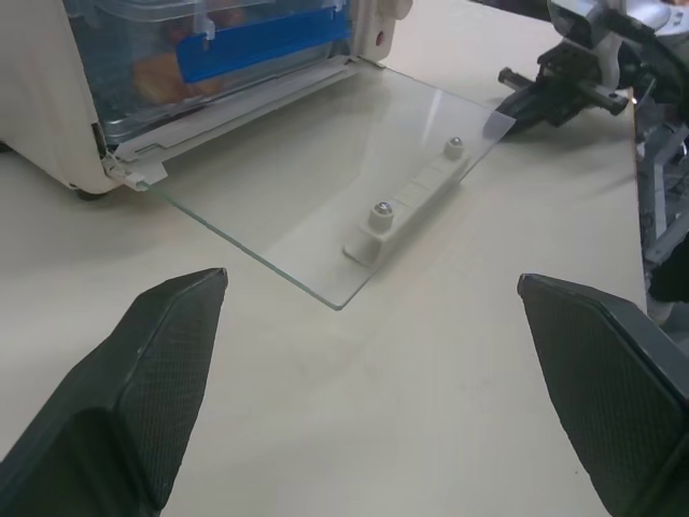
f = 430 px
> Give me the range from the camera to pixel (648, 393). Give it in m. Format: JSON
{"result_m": 0.060}
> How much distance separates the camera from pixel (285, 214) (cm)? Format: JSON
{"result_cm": 24.6}
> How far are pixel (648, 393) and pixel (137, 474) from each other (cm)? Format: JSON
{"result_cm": 7.5}
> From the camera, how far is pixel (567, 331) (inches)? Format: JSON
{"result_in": 3.1}
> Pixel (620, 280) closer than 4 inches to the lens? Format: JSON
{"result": false}
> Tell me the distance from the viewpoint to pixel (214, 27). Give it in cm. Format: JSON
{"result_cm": 24.7}
